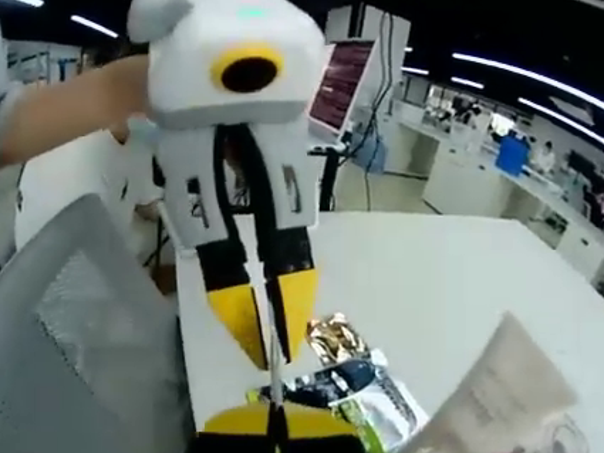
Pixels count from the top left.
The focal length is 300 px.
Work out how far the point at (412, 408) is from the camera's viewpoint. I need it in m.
0.246m.
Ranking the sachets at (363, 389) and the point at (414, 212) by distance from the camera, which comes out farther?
The point at (414, 212).
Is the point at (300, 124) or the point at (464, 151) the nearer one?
The point at (300, 124).
